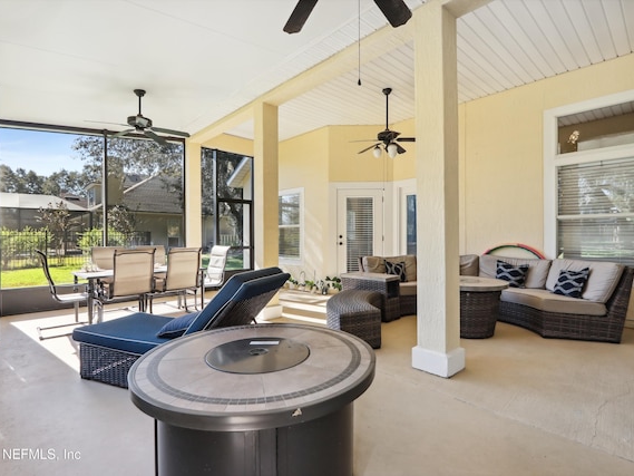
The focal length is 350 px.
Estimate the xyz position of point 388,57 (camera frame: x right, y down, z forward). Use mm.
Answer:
(867, -2200, 4282)

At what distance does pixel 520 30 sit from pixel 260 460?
15.1 feet

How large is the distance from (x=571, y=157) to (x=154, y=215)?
23.0 ft

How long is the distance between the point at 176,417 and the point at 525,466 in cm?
177

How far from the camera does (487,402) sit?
248 cm

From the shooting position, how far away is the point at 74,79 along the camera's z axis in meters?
4.46

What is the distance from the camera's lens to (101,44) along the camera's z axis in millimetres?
3634

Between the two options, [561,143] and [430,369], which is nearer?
[430,369]

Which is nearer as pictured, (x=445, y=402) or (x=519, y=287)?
(x=445, y=402)

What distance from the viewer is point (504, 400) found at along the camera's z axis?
2513 mm

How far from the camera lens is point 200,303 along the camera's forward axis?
19.5 ft

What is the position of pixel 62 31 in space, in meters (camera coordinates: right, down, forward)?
(-2.48, -2.01, 3.39)

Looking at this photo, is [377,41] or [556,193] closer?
[377,41]

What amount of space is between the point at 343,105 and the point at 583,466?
5458 mm

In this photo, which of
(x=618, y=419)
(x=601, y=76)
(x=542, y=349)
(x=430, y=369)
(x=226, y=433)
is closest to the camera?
(x=226, y=433)

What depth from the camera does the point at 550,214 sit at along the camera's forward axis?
5.03 m

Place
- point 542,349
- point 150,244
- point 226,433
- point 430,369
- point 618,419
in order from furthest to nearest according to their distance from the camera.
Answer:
point 150,244 → point 542,349 → point 430,369 → point 618,419 → point 226,433

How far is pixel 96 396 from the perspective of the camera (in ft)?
8.58

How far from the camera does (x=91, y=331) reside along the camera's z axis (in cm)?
282

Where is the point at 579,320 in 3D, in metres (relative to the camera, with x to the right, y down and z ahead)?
(2.87, 0.90, 3.85)

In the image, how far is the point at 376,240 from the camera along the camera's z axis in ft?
23.6

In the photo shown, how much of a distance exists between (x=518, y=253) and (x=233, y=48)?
4.82 meters

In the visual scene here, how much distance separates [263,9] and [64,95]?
11.8ft
